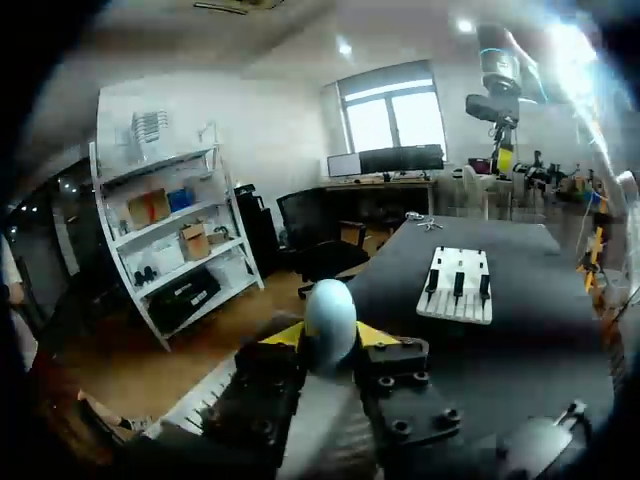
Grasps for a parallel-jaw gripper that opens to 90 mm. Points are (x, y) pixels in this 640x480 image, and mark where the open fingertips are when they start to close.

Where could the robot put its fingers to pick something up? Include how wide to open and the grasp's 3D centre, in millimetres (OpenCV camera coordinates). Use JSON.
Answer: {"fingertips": [[421, 280], [445, 286]], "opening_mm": 59, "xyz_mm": [227, 86, 417]}

